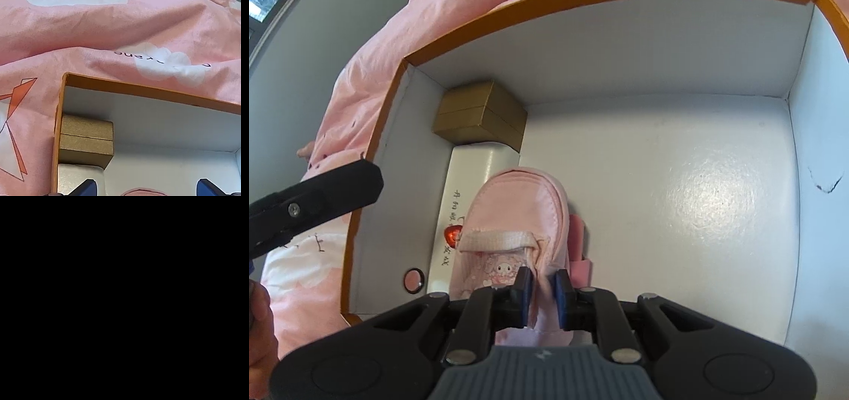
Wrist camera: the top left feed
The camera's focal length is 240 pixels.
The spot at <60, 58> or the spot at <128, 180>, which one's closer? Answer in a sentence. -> The spot at <128, 180> is closest.
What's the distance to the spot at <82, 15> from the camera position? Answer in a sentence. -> The depth is 14 inches.
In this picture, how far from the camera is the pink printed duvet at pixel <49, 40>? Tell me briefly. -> 13 inches.
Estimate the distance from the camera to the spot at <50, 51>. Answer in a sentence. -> I'd estimate 13 inches.
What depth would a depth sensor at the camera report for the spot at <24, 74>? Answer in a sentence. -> It's 12 inches away.
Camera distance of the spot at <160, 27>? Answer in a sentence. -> I'd estimate 17 inches.
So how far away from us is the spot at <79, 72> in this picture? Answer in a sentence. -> It's roughly 14 inches from the lens.
